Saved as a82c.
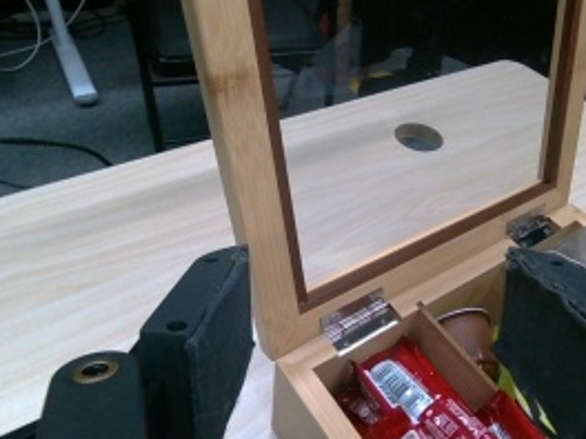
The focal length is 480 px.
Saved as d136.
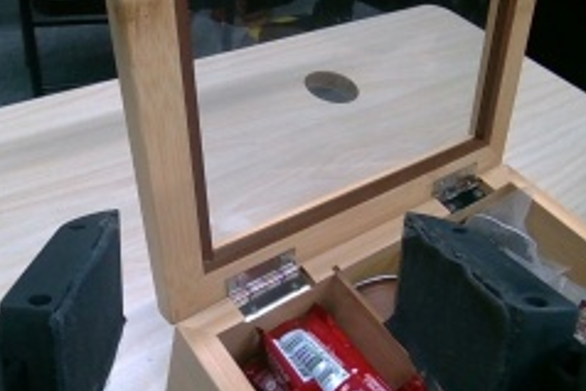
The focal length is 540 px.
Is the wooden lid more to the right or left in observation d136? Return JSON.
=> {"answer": "left"}
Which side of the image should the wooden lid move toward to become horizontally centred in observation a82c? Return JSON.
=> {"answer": "left"}
